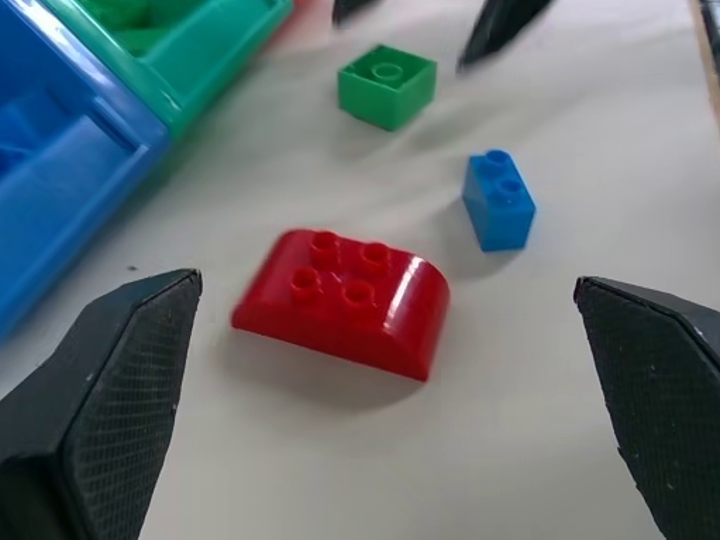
From this vantage point, how far off is the red block seen at (344,301)? Round it.
15 centimetres
Need depth of point (423,420) from the camera. Round it.
14 centimetres
Find the real distance, not the image one, between the red block seen at (344,301) and point (423,420). Round it.
4 centimetres
